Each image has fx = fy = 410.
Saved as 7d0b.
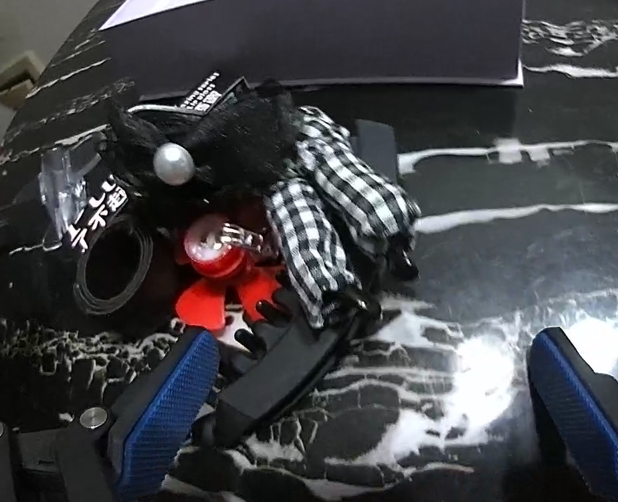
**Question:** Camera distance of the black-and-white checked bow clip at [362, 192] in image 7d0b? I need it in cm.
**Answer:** 10.3 cm.

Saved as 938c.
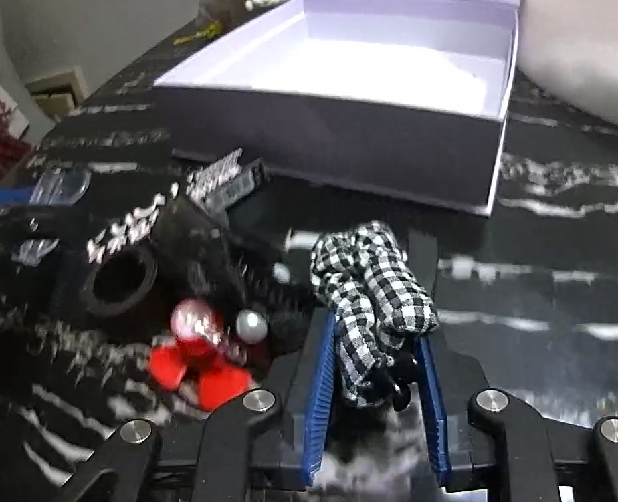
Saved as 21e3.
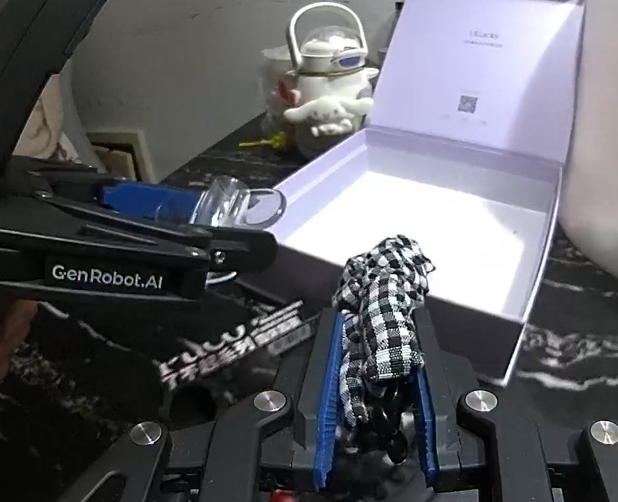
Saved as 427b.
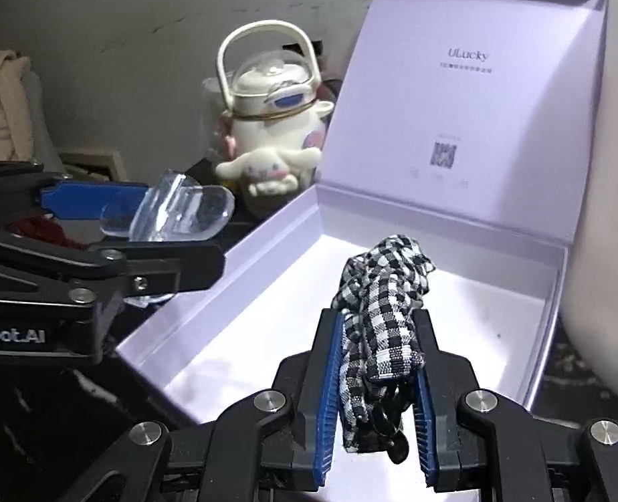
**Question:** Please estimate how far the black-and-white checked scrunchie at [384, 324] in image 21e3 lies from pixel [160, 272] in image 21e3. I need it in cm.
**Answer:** 6.6 cm.

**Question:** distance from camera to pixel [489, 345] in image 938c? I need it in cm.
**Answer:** 15.5 cm.

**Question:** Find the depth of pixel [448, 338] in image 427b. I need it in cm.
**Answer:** 27.5 cm.

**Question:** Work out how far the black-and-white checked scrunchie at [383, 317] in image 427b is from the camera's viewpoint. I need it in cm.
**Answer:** 10.5 cm.

